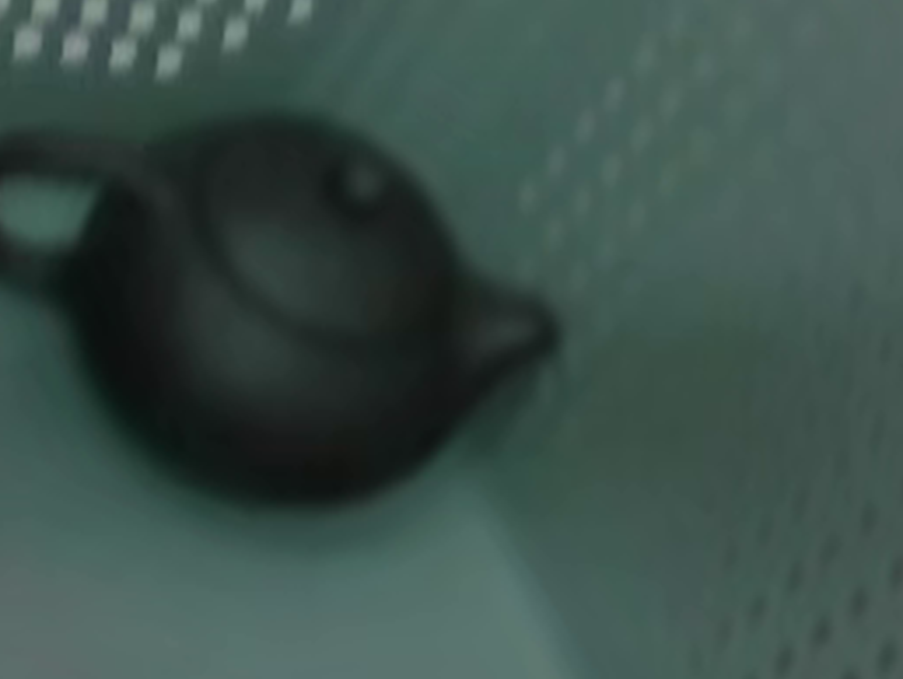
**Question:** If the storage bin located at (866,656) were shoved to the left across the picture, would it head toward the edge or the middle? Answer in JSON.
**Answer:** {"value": "the middle"}

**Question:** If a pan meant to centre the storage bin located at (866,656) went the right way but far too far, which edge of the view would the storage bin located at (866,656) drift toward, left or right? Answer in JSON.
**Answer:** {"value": "left"}

